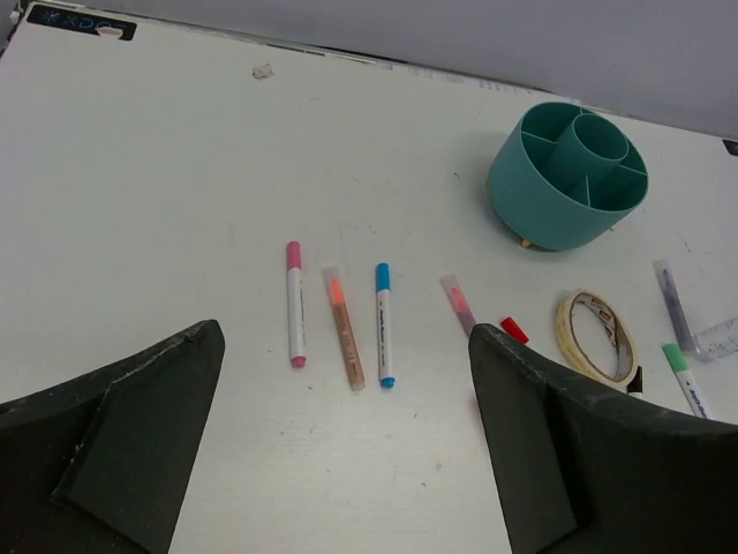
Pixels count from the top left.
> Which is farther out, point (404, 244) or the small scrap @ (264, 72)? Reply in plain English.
It's the small scrap @ (264, 72).
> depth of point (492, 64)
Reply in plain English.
Maybe 66 centimeters.
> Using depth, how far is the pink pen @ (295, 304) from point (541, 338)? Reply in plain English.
Straight line: 25 centimeters.
